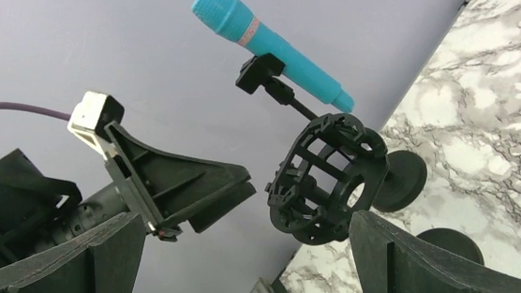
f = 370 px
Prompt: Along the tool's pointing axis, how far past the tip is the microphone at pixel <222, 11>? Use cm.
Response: about 30.3 centimetres

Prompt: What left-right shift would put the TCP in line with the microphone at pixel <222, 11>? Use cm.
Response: 3.3 centimetres to the left

